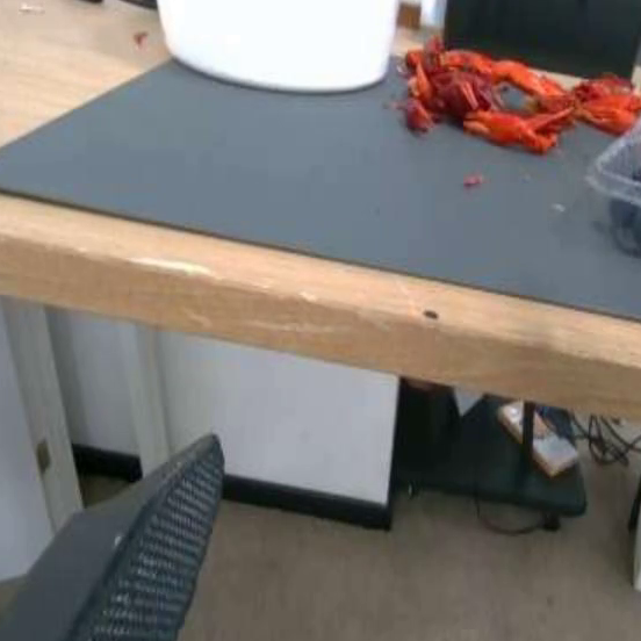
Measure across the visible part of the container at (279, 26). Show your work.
Physical size ≈ 18.2 cm
Edge pixels: (163, 26), (395, 26)
Size in the image = 395 − 163 = 232 px
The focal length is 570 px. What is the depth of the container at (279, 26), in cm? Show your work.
Distance from the camera = focal length × physical size ÷ size in the image = 570 × 18.2 ÷ 232 = 44.7 cm
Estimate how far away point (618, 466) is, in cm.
145.6
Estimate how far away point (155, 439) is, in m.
1.06
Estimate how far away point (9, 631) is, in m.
0.07
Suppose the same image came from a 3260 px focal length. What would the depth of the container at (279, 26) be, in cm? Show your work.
Distance from the camera = focal length × physical size ÷ size in the image = 3260 × 18.2 ÷ 232 = 255.7 cm
